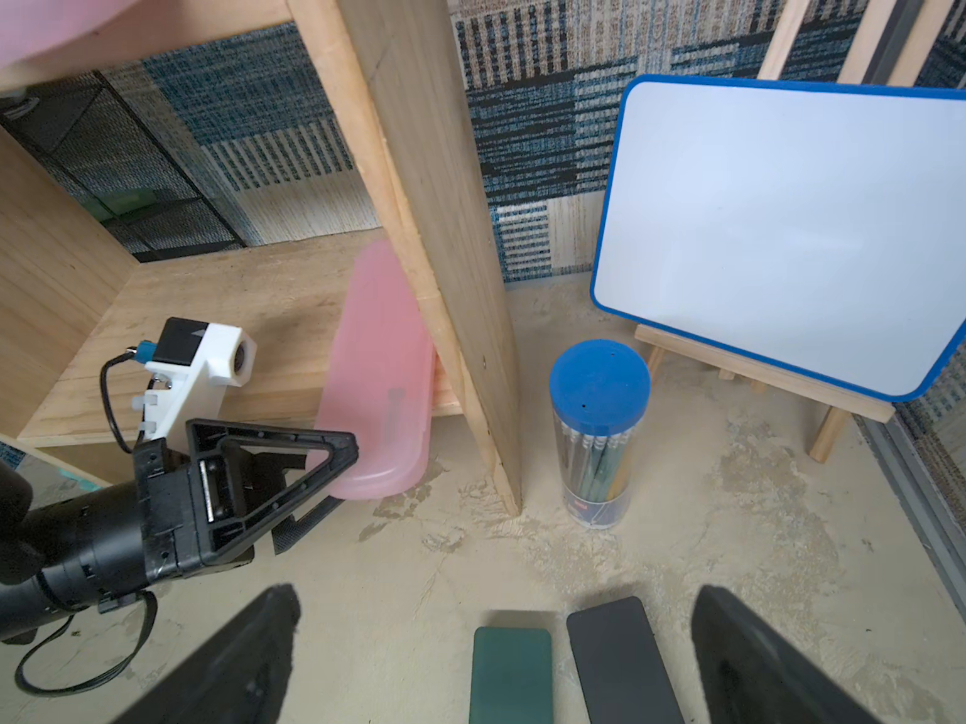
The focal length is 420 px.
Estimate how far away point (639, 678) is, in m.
0.346
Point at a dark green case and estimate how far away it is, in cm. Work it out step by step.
Location: (511, 723)
Edges: (471, 690), (551, 690)
Size in pixels = 551 − 471 = 80 px
Physical size ≈ 6.9 cm
Distance from the camera = focal length × physical size / size in pixels = 420 × 6.9 / 80 = 36.2 cm
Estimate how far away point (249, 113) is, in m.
0.515
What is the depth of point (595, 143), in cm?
53.3
